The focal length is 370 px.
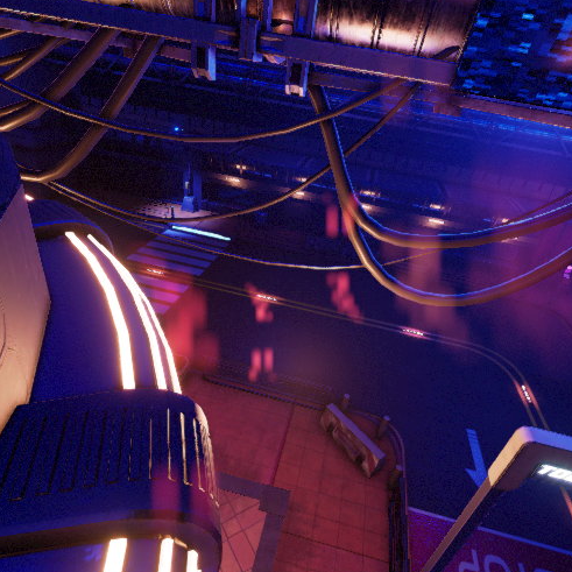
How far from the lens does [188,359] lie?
46.0 feet

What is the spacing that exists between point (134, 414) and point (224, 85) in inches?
1052

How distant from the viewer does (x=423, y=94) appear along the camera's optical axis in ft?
17.1

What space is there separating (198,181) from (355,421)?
2216 cm

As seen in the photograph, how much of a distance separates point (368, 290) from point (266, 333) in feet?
26.5

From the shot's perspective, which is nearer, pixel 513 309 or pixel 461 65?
pixel 461 65

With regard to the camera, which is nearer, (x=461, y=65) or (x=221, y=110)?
(x=461, y=65)

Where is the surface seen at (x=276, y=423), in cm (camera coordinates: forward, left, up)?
(1300, 31, -489)

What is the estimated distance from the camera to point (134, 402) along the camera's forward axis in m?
1.44

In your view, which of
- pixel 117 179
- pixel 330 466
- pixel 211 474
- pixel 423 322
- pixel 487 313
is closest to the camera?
pixel 211 474

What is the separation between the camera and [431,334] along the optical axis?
1942 centimetres

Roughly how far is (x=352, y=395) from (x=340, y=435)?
8.87 ft

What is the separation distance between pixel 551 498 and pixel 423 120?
19923 mm

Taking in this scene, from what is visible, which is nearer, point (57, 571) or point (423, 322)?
point (57, 571)

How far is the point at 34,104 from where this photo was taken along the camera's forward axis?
5.72 m

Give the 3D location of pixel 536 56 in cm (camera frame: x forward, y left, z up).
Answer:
(344, -230, 209)

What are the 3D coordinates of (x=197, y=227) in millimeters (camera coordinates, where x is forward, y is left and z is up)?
(26939, 6268, 4085)

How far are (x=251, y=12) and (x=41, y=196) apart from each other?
29237 mm

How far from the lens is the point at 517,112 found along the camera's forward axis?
482cm

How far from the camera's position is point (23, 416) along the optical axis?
1.33 m

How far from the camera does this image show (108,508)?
1.09 metres

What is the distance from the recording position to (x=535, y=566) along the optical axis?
32.9 feet

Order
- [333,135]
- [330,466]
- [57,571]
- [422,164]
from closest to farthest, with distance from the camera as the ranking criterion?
[57,571]
[333,135]
[330,466]
[422,164]
